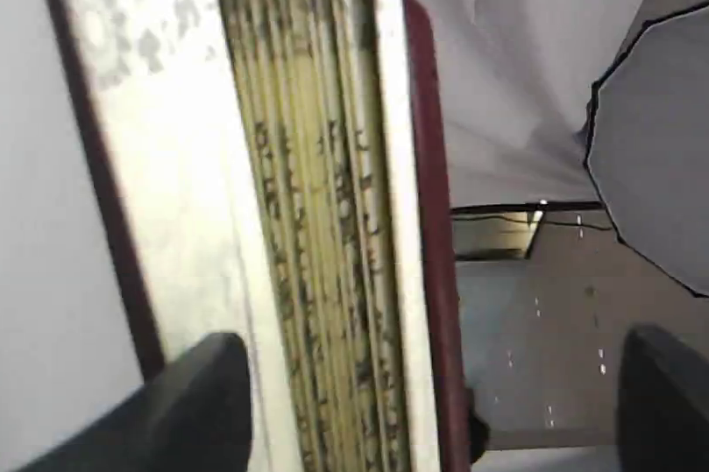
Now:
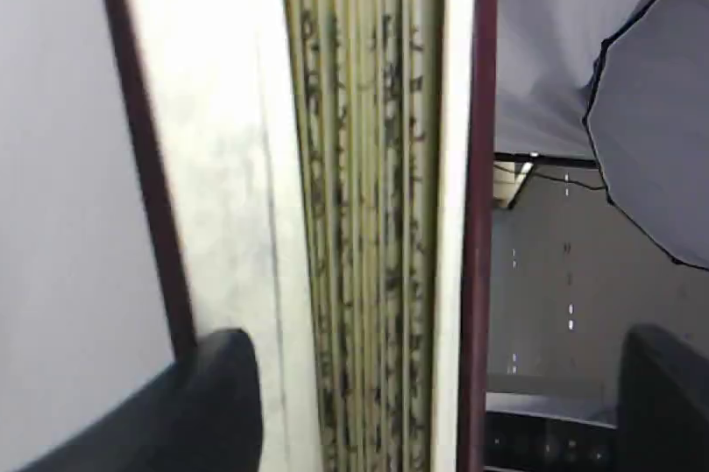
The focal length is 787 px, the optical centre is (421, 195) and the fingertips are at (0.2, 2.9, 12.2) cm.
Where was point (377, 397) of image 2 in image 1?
out of view
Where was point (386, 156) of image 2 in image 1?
[345, 253]
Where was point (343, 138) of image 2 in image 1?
[303, 239]
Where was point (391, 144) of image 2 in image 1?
[348, 241]
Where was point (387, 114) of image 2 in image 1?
[341, 212]
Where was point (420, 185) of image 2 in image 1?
[379, 277]
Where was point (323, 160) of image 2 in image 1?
[287, 262]
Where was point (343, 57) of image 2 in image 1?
[295, 162]
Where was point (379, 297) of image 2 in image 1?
[352, 390]
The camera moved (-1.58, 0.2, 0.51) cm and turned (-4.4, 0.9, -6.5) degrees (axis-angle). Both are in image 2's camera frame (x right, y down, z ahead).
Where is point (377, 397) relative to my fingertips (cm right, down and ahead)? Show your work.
Same point in image 1: out of view, so can't triangulate
Depth by eye ≈ 15.9 cm
Right of the camera = (x − centre x) × depth ÷ focal length = (377 − 421) × 15.9 ÷ 787 = -0.9 cm
Down from the camera = (y − centre y) × depth ÷ focal length = (397 − 195) × 15.9 ÷ 787 = 4.1 cm
From the fingertips = (right, down, depth) − fingertips = (-0.9, 4.1, 15.9) − (0.2, 2.9, 12.2) = (-1.1, 1.2, 3.7) cm
Between the fingers? no
